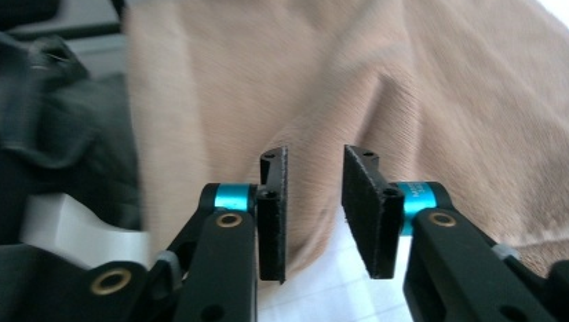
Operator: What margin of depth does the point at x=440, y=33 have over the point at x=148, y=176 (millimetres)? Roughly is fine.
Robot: 79 mm
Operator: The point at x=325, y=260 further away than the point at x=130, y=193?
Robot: nope
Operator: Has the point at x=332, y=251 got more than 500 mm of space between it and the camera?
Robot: nope
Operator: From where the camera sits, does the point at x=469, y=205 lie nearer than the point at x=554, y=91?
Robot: yep
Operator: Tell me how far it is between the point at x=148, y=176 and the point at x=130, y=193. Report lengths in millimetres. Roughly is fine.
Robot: 109 mm
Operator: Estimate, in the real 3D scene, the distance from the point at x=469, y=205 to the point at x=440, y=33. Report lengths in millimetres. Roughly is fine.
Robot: 182 mm
